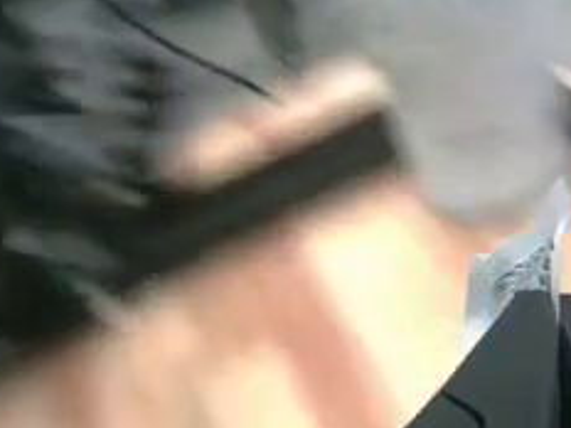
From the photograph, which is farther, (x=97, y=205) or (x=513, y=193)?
(x=513, y=193)

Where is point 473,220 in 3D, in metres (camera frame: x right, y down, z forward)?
(0.113, 0.004, 0.473)

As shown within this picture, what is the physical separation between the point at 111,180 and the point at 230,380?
0.23 meters

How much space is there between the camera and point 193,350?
494 mm

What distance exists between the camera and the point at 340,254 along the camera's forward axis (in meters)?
0.51

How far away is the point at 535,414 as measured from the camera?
6.8 cm

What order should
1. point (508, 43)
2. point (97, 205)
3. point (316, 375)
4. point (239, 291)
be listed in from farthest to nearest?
1. point (239, 291)
2. point (316, 375)
3. point (508, 43)
4. point (97, 205)

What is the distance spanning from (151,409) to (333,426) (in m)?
0.11

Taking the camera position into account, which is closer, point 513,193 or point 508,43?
point 508,43

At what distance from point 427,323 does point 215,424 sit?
4.77 inches

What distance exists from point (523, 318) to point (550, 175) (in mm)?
385

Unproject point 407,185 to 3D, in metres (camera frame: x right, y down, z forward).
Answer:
(0.083, -0.019, 0.540)

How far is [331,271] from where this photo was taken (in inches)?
19.71

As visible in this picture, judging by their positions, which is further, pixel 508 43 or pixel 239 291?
pixel 239 291

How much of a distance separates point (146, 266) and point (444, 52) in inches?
10.01

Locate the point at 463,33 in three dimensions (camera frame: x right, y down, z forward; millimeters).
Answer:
(90, -92, 397)

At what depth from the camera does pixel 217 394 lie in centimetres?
45.7

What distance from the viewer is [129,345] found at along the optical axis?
0.52 metres

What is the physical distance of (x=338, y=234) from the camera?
52.8cm

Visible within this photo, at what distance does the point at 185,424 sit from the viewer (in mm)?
448

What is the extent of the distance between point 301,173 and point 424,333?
18.5 cm

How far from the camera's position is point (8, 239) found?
23.9cm

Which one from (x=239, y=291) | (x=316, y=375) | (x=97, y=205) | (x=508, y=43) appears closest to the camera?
(x=97, y=205)
